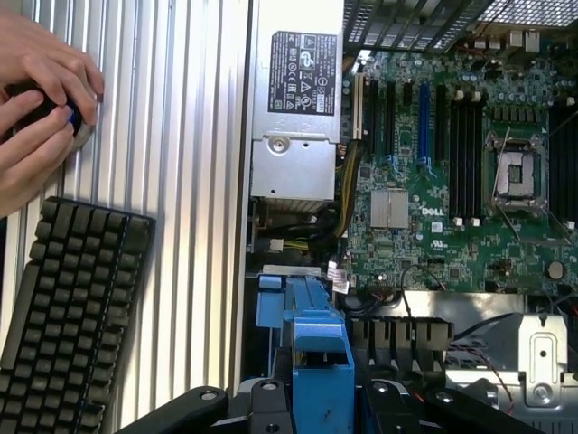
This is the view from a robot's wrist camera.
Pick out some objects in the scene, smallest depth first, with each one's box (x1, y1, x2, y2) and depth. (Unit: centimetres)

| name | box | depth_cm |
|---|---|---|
| black keyboard | [0, 198, 154, 434] | 38.0 |
| green motherboard | [344, 52, 578, 294] | 41.5 |

